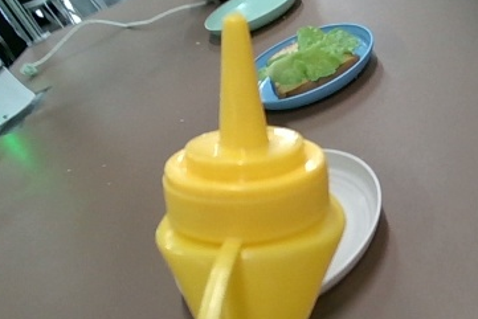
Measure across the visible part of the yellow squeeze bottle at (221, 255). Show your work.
Actual span: about 3.8 cm
Endpoints: (158, 248), (325, 268)
Span in the image = sqrt((325 - 158)^2 + (268 - 248)^2) = 168 px
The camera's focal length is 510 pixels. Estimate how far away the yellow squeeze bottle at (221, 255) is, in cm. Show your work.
Distance = focal length * actual span / span in the image = 510 * 3.8 / 168 = 11.5 cm
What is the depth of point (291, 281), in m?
0.112
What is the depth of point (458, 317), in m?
0.348
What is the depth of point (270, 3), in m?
1.004
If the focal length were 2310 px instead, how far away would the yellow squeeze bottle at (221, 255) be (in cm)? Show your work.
Distance = focal length * actual span / span in the image = 2310 * 3.8 / 168 = 52.2 cm
